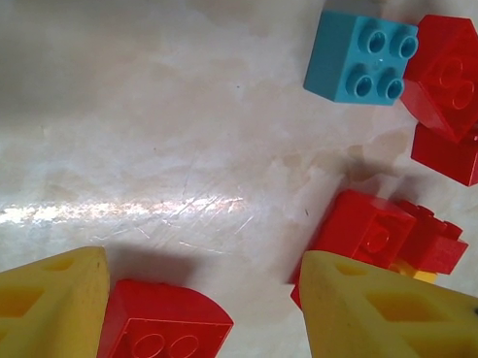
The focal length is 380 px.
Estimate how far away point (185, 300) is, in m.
0.16
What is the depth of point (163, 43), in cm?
12.7
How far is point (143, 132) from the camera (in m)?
0.14
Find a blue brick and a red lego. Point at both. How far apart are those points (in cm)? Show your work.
Blue brick: at (360, 56), depth ≈ 13.7 cm
Red lego: at (452, 81), depth ≈ 15.8 cm
Offset across the image ≈ 4.8 cm
Depth offset = 15.8 - 13.7 = 2.1 cm
Total distance = √(offset across the image² + depth offset²) = √(4.8² + 2.1²) = 5.2 cm
